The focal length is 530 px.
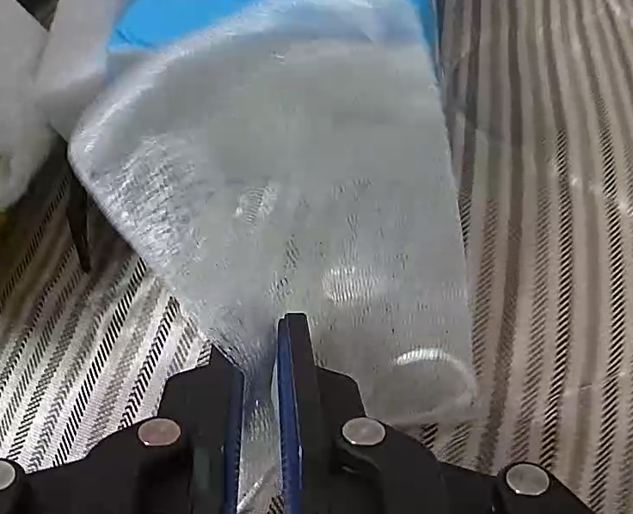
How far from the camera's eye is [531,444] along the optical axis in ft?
0.40

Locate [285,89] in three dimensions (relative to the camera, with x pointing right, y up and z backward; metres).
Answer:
(-0.007, 0.038, -0.116)

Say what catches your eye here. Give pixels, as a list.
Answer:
- clear bag (294, 195)

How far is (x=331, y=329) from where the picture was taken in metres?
0.11

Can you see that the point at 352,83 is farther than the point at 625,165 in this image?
No

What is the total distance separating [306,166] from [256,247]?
2.1cm

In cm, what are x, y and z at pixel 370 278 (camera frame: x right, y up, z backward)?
(1.2, -0.5, -11.4)

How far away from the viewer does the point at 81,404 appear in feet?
0.46

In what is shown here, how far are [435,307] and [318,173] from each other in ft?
0.13

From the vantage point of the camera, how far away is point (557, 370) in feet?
0.42

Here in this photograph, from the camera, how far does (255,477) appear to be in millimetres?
120

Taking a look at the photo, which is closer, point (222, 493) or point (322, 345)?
point (222, 493)

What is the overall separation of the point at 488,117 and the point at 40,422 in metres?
0.18

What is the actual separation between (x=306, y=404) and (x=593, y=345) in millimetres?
87

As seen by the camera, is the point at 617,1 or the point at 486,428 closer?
the point at 486,428

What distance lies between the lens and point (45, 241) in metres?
0.17

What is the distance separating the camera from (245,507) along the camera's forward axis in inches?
4.82

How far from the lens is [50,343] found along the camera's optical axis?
153 millimetres
